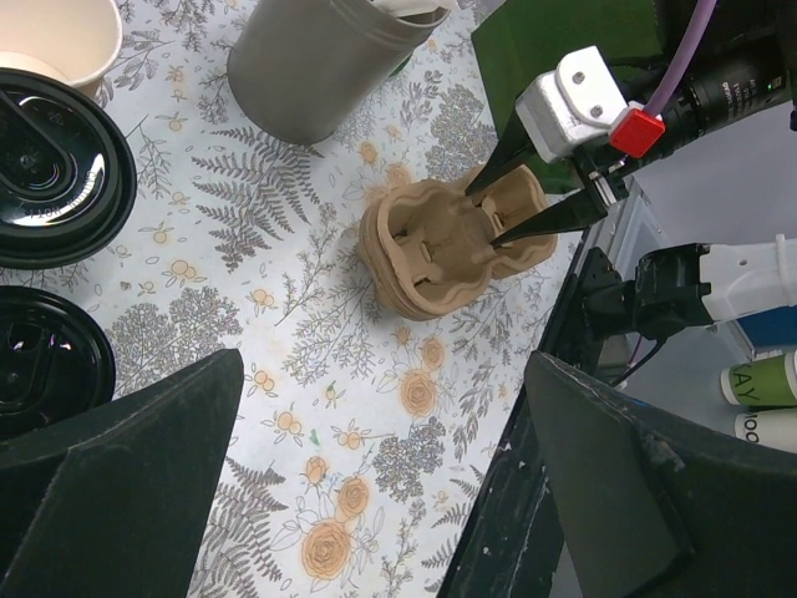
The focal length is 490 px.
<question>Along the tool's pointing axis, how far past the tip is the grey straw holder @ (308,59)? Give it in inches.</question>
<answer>10.1 in.</answer>
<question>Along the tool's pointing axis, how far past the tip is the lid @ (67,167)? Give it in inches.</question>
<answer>3.9 in.</answer>
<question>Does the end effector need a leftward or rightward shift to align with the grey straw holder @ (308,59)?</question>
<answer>Left.</answer>
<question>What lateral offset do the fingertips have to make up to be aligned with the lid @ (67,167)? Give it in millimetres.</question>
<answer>141 mm to the left.</answer>
